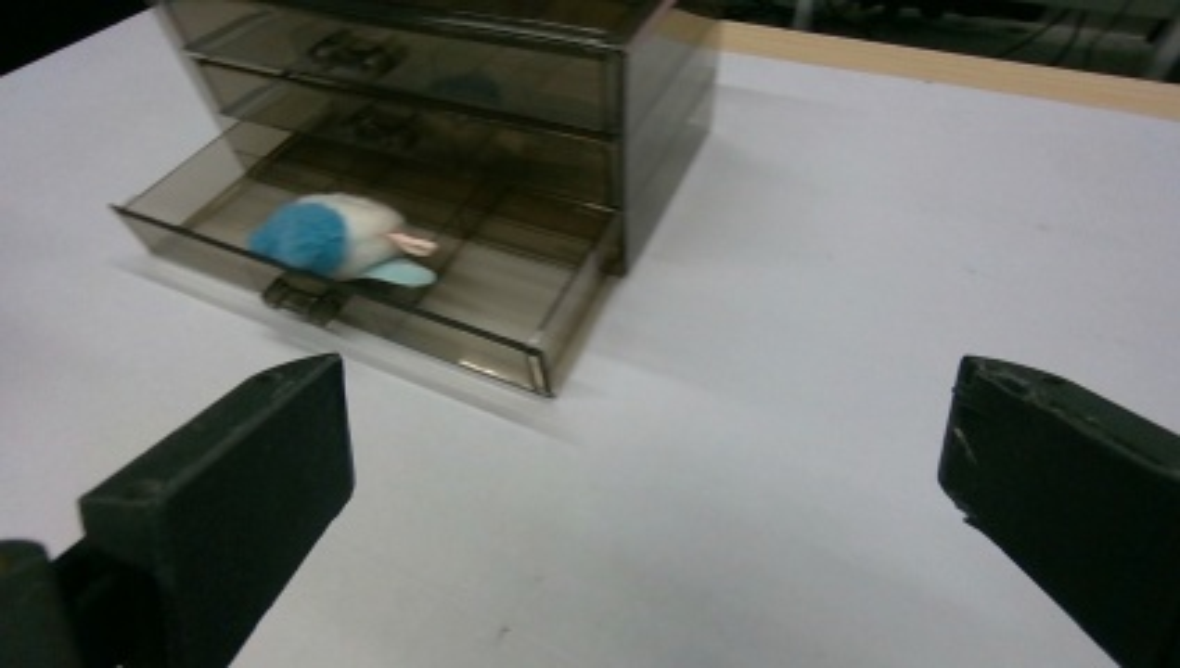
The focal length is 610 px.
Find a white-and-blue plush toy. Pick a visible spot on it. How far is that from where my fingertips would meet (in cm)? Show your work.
Where the fingertips would meet: at (636, 368), depth ≈ 11.2 cm
White-and-blue plush toy: at (332, 235), depth ≈ 23.4 cm
Ahead = object depth - fingertip depth = 23.4 - 11.2 = 12.2 cm
Right of the fingertips ≈ -10.8 cm
Down from the fingertips ≈ -4.4 cm
Total distance = √(ahead² + right² + down²) = √(12.2² + (-10.8)² + (-4.4)²) = 16.9 cm
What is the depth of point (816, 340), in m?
0.246
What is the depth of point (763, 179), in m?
0.316
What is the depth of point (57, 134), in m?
0.383
